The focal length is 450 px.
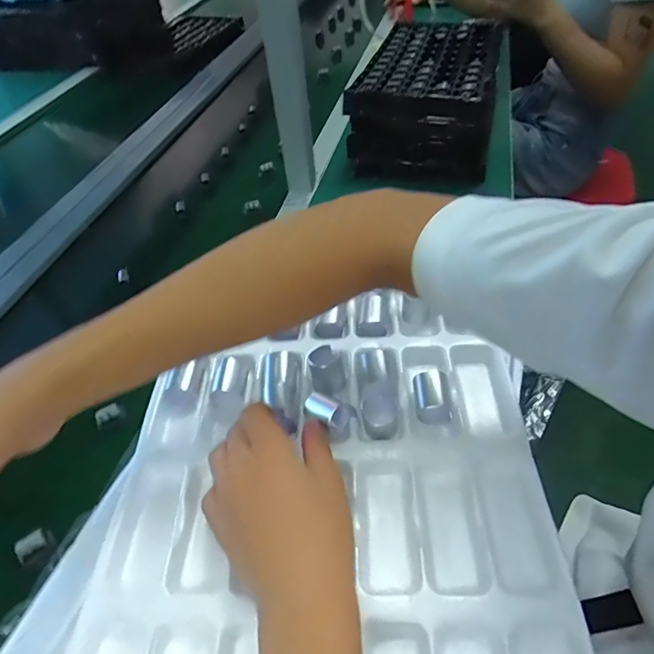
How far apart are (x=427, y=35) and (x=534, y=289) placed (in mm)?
822

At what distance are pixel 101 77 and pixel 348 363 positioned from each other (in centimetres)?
126.9

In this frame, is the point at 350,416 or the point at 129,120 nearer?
the point at 350,416

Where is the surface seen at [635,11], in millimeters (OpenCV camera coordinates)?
(505, -516, 742)

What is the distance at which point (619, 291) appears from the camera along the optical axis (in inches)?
8.30

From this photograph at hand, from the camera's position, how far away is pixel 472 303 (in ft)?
0.858

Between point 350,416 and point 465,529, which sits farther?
point 350,416

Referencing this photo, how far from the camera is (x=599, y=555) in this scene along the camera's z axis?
41.7cm

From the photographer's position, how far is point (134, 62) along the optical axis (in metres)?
1.231

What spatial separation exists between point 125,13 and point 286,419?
131.7cm

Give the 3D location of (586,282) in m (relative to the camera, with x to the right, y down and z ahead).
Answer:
(0.124, -0.021, 0.217)

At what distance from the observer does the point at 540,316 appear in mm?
239

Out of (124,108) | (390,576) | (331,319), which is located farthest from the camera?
(124,108)

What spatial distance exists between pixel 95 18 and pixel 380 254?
128.6 cm

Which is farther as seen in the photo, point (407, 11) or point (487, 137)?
point (407, 11)

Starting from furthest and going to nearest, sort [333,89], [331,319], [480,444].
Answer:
[333,89] > [331,319] > [480,444]

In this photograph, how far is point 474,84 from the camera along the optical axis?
2.189ft

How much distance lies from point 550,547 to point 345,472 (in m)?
0.147

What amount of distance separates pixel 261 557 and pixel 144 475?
0.146m

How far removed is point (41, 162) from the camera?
1.509 meters

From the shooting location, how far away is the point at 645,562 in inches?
10.76

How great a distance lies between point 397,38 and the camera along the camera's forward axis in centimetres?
86.2

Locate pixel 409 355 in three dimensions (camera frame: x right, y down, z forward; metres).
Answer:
(0.077, 0.026, 0.425)
